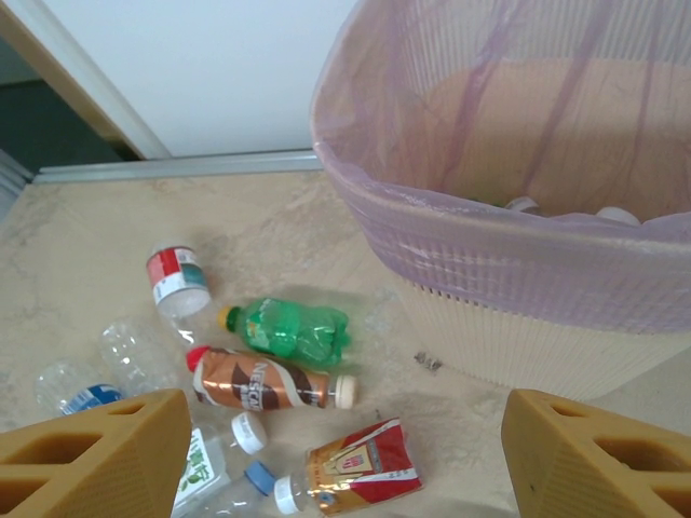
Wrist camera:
- How far must the fingertips go to be at the green bottle?
- 13.9 in
